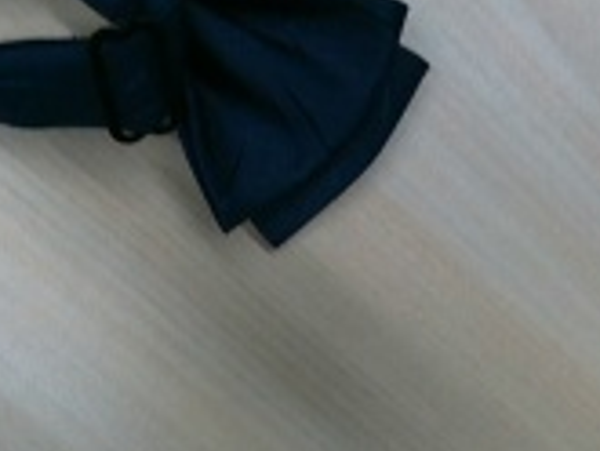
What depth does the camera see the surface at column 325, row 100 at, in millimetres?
About 150 mm.
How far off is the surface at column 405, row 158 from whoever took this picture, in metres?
Estimated at 0.166 m.
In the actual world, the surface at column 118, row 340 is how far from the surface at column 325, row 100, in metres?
That's roughly 0.063 m.
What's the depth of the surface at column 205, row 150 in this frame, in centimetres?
Depth: 14.8 cm.
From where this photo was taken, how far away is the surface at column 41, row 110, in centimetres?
Looks like 13.8 cm.
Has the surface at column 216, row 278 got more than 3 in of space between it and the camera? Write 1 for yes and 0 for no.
1
